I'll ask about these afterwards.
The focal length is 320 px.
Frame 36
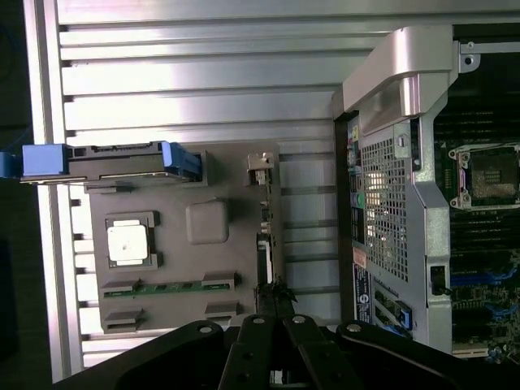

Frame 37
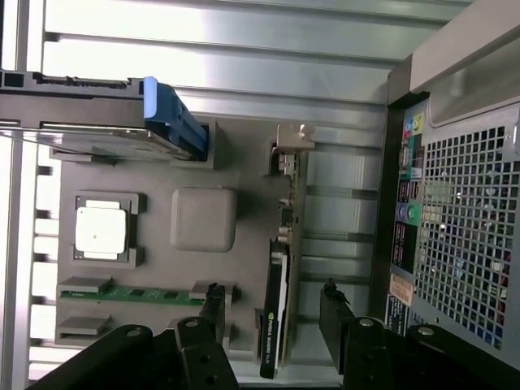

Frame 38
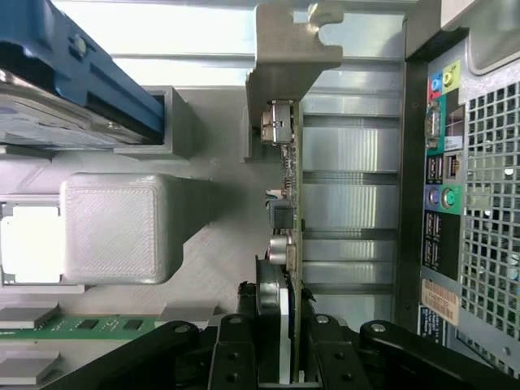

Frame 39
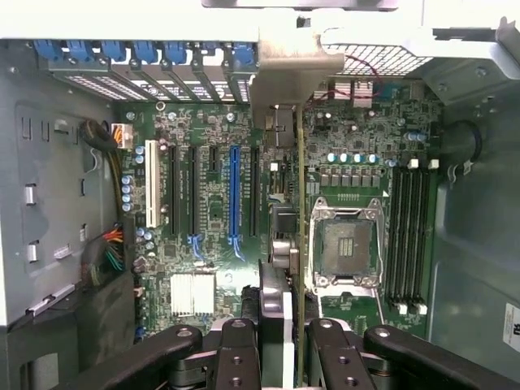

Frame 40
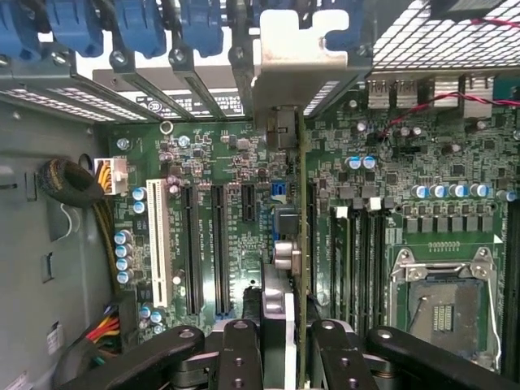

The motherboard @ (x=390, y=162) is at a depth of 21.8 cm.
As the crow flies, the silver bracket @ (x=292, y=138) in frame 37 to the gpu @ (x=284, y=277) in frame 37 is 9.6 cm.
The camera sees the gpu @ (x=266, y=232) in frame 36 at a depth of 30.0 cm.
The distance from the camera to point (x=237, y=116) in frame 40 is 20.6 cm.
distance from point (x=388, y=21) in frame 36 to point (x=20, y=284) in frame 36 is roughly 144.9 cm
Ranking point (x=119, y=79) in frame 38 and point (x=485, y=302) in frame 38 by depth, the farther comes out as point (x=485, y=302) in frame 38.
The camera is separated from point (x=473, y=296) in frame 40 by 22.3 cm.
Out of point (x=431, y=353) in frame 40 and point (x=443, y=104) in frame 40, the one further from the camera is point (x=443, y=104) in frame 40.
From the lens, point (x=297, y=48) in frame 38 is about 8.9 cm away.
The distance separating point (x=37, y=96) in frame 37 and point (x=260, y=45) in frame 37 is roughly 20.3 cm.
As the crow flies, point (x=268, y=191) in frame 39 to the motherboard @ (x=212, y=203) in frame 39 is 5.8 cm.
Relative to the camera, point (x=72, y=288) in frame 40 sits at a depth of 18.5 cm.
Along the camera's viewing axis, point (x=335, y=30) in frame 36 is 37.0 cm out.
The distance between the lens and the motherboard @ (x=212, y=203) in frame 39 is 32.6 cm.
